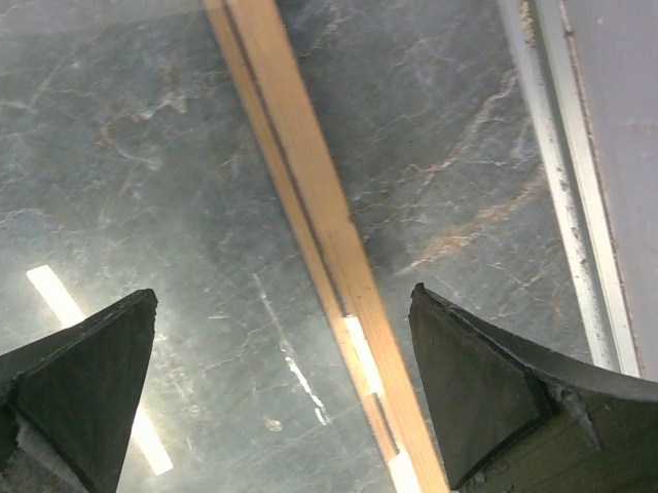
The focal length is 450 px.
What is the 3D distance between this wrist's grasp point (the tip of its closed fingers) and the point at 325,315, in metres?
0.051

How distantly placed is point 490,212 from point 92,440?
16.4cm

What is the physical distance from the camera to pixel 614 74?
0.200 meters

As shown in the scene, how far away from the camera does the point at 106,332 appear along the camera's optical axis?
102 mm

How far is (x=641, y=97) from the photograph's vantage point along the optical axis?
19.2cm

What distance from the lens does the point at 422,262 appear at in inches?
7.64

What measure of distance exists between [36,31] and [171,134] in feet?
0.199

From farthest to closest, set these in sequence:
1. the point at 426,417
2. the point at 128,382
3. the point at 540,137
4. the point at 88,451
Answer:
the point at 426,417 → the point at 540,137 → the point at 128,382 → the point at 88,451

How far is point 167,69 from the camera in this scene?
0.535 ft

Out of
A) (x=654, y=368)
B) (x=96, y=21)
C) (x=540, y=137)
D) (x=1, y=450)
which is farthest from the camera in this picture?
(x=654, y=368)

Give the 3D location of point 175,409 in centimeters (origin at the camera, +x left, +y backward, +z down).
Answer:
(7.2, -20.1, 7.6)

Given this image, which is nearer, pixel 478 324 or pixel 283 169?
pixel 478 324

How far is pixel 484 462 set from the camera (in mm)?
97

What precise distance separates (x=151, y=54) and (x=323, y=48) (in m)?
0.065

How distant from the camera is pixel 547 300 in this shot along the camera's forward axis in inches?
8.05

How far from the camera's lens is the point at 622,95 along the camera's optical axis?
0.200 metres

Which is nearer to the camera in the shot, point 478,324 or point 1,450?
point 1,450

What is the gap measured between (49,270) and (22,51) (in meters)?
0.087

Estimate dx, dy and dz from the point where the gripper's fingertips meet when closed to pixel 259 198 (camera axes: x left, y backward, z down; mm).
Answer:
(13, -31, -37)

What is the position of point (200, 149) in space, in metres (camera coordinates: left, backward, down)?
(0.051, -0.172, -0.039)

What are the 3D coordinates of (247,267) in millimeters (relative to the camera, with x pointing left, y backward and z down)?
(35, -187, 9)

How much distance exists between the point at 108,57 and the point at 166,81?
23 mm

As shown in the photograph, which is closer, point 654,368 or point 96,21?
point 96,21

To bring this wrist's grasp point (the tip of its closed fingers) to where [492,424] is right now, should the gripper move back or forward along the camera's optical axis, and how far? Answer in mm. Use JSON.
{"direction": "back", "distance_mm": 56}

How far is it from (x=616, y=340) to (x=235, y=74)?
25.3 centimetres

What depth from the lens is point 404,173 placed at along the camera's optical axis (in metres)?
0.183

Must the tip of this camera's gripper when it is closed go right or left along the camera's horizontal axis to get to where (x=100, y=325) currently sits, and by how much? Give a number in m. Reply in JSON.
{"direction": "left", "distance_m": 0.039}
